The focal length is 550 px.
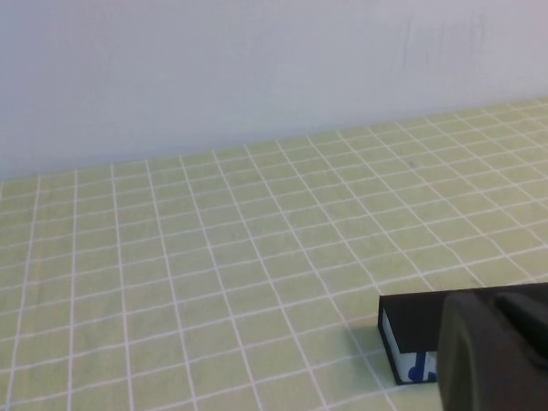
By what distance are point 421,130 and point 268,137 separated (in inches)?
9.09

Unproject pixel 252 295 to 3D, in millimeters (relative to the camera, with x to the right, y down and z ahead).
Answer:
(-21, 89, 542)

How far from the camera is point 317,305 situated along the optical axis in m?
0.524

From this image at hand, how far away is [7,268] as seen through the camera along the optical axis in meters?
0.607

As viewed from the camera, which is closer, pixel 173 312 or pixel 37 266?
pixel 173 312

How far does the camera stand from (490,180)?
701mm

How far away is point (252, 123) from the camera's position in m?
0.808

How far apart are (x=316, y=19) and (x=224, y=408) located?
0.526 metres

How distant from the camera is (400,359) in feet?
1.422

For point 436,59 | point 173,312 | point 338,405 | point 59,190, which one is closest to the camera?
point 338,405

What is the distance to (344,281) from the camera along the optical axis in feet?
1.811

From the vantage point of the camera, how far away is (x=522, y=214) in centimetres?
63.2

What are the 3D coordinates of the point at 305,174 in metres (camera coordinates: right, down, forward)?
(0.042, -0.042, 0.746)

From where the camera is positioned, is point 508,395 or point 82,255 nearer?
point 508,395

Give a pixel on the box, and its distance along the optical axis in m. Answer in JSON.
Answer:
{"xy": [413, 334], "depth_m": 0.434}

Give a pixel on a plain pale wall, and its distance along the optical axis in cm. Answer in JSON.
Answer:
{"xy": [259, 65], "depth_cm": 76.3}

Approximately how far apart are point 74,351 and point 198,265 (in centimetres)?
15.1

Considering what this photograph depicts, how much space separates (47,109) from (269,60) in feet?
0.978

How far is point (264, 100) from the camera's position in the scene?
2.602ft
